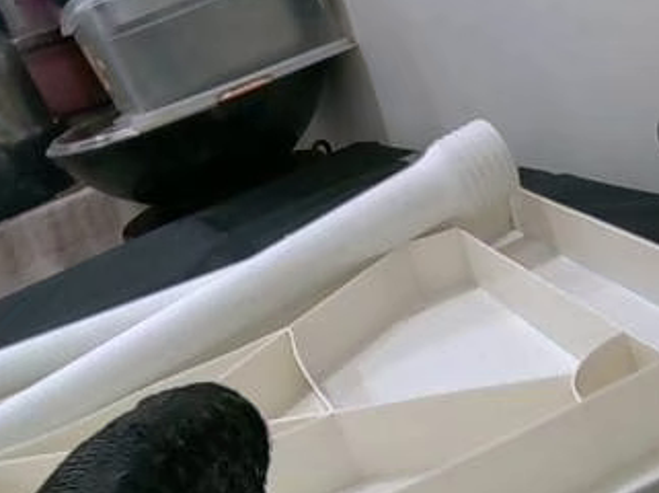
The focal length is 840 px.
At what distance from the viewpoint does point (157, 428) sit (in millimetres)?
85

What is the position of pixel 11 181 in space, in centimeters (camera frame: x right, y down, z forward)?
(-42.1, -8.3, 122.2)

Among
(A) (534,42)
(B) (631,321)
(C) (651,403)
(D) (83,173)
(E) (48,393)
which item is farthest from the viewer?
(D) (83,173)

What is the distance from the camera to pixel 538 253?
0.445m

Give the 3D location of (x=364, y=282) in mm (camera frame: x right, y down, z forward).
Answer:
(19, 19, 445)

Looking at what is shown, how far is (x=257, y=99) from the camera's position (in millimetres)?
902

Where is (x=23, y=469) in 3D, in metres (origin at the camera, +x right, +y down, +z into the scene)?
(-0.130, 0.096, 0.377)

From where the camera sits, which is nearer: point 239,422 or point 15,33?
point 239,422

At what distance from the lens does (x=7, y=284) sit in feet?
3.993

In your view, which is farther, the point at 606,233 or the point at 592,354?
the point at 606,233

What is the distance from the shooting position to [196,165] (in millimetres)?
943

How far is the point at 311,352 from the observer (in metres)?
0.412

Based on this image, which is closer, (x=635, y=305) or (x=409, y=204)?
(x=635, y=305)

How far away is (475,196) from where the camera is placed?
46.5cm

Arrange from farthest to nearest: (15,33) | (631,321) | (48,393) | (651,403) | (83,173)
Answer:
1. (15,33)
2. (83,173)
3. (48,393)
4. (631,321)
5. (651,403)

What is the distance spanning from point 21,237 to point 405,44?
0.661 meters

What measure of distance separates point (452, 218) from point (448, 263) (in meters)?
0.027

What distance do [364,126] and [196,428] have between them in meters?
0.865

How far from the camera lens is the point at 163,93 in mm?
923

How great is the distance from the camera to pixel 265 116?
92.3 cm

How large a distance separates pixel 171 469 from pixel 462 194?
397mm

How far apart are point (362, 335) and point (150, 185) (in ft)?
1.919

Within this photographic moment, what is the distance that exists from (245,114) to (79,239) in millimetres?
427
